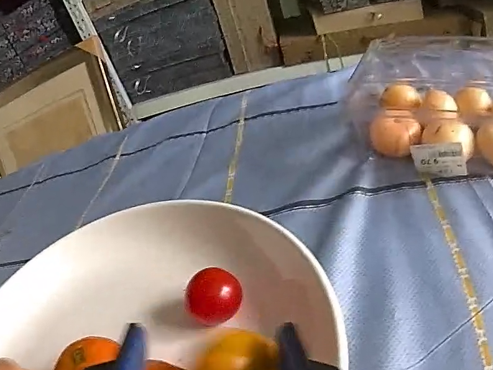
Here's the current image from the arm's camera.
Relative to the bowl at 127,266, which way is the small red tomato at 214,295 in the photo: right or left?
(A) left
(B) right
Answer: (B)
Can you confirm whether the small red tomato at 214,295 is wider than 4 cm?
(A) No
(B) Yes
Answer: (A)
